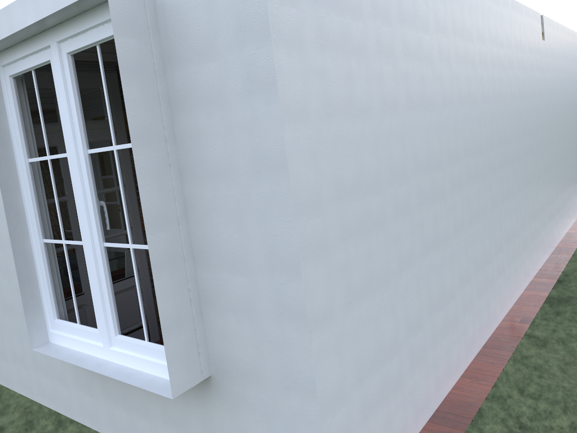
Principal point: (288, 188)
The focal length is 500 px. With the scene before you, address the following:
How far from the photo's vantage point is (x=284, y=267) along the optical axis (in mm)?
2232

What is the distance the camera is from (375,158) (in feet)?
8.98

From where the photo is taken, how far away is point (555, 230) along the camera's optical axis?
21.4 feet

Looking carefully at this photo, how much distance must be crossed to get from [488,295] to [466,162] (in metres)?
1.20

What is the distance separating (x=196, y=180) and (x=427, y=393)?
6.63 feet

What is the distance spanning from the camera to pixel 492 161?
4.44 meters

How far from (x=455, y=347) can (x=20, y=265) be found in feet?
10.1

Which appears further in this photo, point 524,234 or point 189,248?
point 524,234

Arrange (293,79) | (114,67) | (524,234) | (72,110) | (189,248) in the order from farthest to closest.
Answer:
(524,234) > (114,67) > (72,110) > (189,248) > (293,79)

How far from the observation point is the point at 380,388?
106 inches

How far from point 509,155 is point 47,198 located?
4295mm

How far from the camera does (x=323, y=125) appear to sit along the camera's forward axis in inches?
92.4

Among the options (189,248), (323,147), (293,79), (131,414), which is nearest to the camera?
(293,79)

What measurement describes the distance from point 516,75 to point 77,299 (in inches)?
191

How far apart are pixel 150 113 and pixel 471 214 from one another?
2.69 m

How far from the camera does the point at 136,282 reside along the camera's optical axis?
9.14 ft

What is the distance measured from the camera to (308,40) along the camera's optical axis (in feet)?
7.47

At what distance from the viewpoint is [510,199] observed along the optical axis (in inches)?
192

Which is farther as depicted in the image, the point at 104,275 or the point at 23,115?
the point at 23,115

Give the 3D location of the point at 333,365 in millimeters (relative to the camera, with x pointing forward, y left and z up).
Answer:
(2347, -213, -830)

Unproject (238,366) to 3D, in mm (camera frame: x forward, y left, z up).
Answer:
(2530, 256, -900)

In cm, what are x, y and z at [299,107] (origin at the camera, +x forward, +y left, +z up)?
(220, -5, 36)

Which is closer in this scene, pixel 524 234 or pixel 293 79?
pixel 293 79
